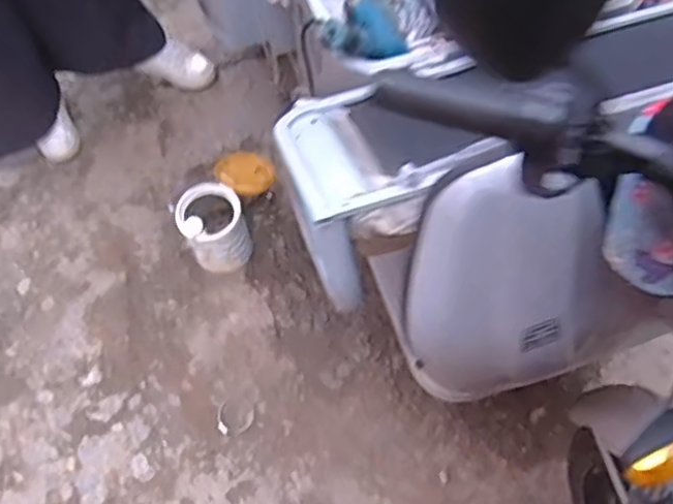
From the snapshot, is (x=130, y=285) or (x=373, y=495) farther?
(x=130, y=285)

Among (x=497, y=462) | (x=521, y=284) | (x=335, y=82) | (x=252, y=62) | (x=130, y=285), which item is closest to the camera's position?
(x=521, y=284)

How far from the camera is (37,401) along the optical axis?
4.516 ft

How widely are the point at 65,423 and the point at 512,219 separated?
3.447 ft

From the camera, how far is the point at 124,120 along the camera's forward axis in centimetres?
169.0

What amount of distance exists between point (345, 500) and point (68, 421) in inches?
21.99

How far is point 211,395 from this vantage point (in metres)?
1.384

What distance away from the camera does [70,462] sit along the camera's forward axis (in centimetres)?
133.5

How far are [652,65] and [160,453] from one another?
110.6 centimetres

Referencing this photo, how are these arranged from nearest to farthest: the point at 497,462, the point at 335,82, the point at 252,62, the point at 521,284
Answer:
1. the point at 521,284
2. the point at 335,82
3. the point at 497,462
4. the point at 252,62

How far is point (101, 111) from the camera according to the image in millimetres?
1717

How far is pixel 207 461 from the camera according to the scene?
1.326m

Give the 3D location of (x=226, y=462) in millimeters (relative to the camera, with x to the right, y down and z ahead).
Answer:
(-207, 400, 1317)

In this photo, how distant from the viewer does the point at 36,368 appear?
140.9cm

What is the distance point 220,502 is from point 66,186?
31.50 inches

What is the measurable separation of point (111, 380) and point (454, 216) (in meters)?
0.968

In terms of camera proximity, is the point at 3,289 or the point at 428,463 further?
the point at 3,289

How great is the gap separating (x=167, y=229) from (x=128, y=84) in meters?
0.445

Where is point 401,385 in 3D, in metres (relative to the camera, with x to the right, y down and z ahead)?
(0.130, 0.267, 1.361)

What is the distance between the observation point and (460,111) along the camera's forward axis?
19.67 inches

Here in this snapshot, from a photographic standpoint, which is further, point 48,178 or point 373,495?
point 48,178

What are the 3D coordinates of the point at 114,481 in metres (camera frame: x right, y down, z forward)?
(-0.416, 0.432, 1.313)

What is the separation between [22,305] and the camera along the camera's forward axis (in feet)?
4.847
